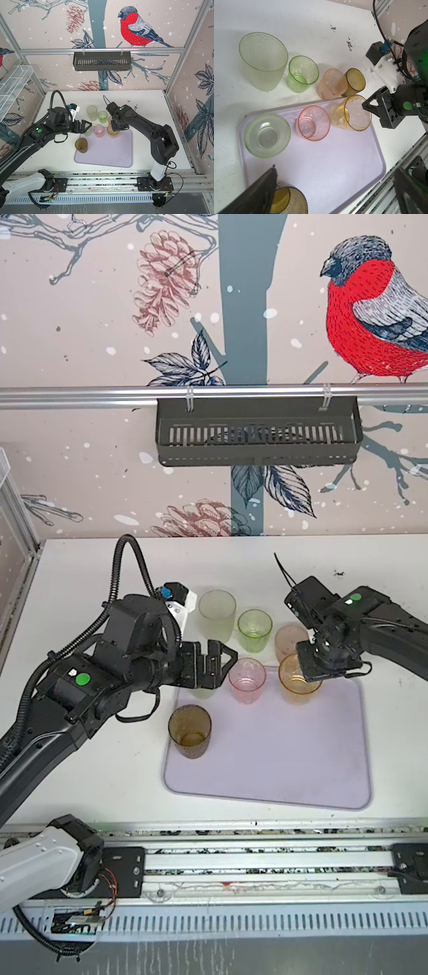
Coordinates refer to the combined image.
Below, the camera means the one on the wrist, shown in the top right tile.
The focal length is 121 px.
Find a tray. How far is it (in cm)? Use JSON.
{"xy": [331, 167], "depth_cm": 33.4}
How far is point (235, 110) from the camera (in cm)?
26.9
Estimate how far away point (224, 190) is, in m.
0.226
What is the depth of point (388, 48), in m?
0.216
